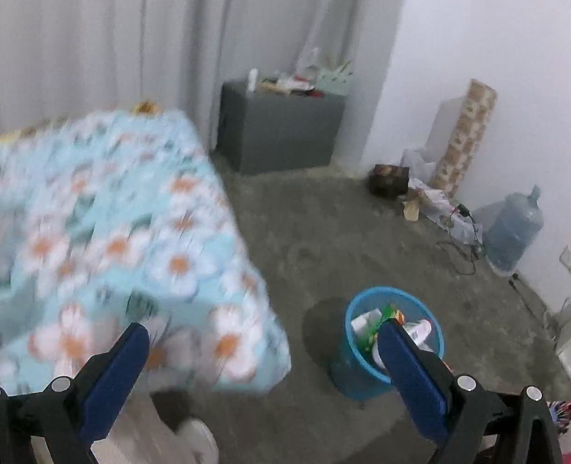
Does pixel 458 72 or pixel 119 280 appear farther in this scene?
pixel 458 72

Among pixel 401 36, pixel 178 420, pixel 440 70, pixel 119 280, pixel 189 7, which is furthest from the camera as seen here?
pixel 440 70

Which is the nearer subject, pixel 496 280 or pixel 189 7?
pixel 189 7

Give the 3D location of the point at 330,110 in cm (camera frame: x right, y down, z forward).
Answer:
(23.6, -61.7, 134.3)

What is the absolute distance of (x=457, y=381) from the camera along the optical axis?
63 millimetres

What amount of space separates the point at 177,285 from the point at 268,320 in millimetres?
83

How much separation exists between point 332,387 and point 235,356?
56.7 cm

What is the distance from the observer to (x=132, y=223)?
0.259m

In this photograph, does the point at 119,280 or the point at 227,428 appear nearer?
the point at 119,280

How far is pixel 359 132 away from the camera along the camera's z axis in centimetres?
146.2

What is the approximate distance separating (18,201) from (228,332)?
1.080 feet

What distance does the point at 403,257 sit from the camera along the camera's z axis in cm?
110.3

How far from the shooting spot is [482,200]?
135.8 cm

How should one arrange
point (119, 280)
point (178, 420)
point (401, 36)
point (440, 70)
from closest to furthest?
point (119, 280) → point (178, 420) → point (401, 36) → point (440, 70)

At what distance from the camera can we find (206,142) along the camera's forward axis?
1.360m

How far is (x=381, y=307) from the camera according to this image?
2.177 ft

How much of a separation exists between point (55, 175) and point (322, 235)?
94.0 centimetres

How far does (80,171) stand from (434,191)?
1.559 meters

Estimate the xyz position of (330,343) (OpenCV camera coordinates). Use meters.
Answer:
(0.132, 0.313, 0.752)

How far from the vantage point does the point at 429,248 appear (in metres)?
1.197

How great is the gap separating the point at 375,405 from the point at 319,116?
4.106 ft

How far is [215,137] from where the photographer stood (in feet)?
4.685

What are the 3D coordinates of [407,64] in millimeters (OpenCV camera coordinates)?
(664, -888, 1216)
